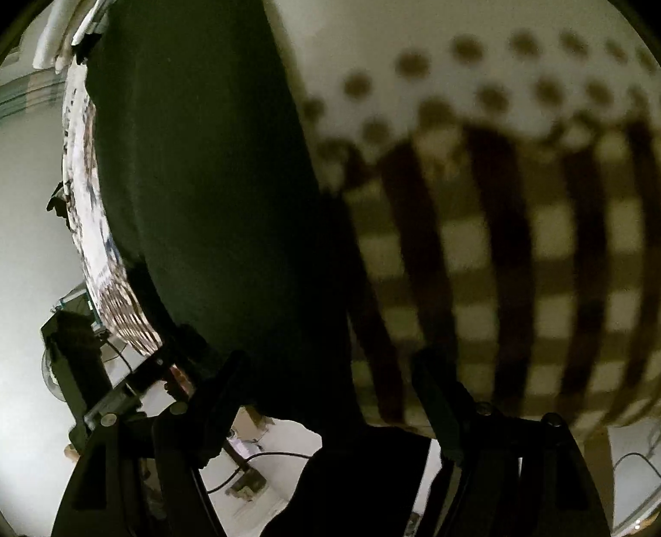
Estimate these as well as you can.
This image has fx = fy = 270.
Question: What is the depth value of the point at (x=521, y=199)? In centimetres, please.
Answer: 7 centimetres.

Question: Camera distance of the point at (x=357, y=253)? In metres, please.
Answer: 0.12 metres.

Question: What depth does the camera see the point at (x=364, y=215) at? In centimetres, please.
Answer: 11 centimetres.

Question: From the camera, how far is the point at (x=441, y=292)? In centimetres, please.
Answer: 10 centimetres.

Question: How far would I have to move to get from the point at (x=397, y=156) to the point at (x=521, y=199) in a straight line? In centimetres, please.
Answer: 5 centimetres.

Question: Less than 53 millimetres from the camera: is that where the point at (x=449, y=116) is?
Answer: No.

